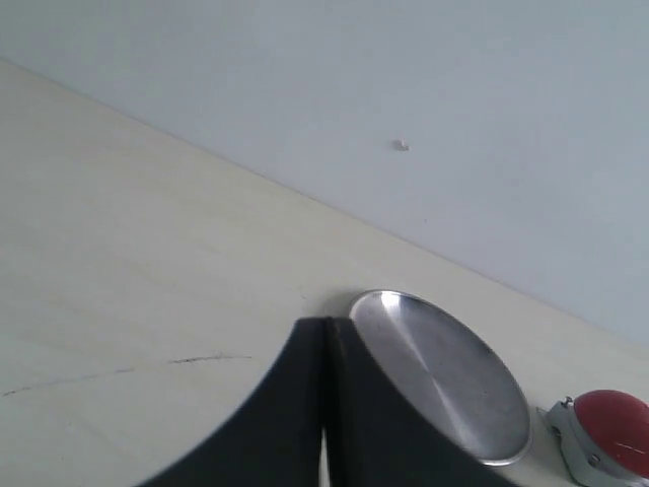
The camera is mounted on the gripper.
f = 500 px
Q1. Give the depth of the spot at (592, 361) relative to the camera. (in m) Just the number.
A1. 0.668

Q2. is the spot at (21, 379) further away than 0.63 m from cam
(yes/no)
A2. No

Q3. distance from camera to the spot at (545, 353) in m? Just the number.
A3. 0.626

